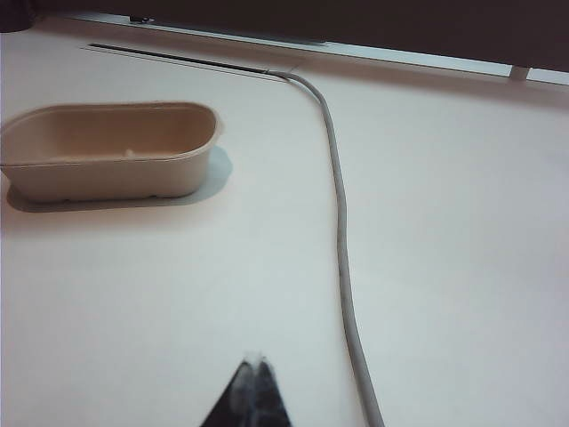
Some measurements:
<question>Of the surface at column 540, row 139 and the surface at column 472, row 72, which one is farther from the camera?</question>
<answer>The surface at column 472, row 72.</answer>
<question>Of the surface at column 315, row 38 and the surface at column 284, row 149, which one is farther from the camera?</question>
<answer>The surface at column 315, row 38.</answer>
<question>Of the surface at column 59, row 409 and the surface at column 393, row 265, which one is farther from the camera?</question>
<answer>The surface at column 393, row 265.</answer>
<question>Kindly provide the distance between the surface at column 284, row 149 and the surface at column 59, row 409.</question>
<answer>About 30.1 cm.</answer>
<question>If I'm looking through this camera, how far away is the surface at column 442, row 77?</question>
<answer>About 60.9 cm.</answer>
